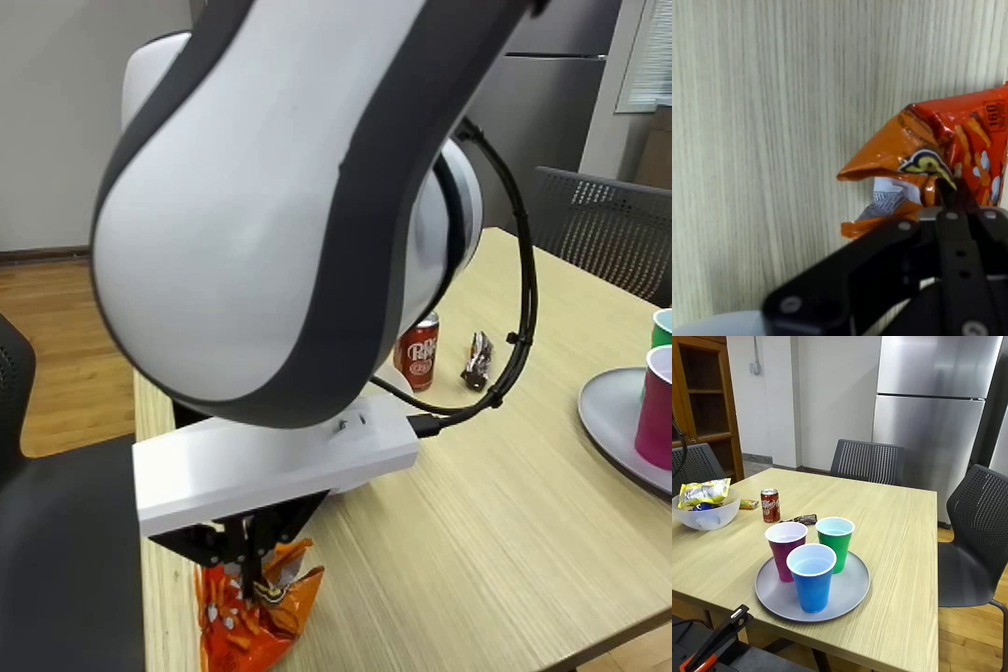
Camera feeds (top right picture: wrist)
**Question:** the spot at pixel [690, 282] vs the spot at pixel [913, 124], which is further away
**Answer:** The spot at pixel [690, 282].

**Question:** What's the z-distance of the orange bag at [977, 140] from the camera?
**Answer:** 158 mm.

**Question:** The spot at pixel [763, 224] and the orange bag at [977, 140]: distance?
**Answer:** 142 mm.

**Question:** Estimate depth: the spot at pixel [997, 29].
**Answer:** 187 mm.

**Question:** From where this photo was taken, how far away is the spot at pixel [763, 224]?
**Answer:** 227 mm.

**Question:** Let me know the depth of the spot at pixel [810, 27].
**Answer:** 196 mm.

**Question:** what depth is the spot at pixel [779, 156] at
**Answer:** 215 mm.

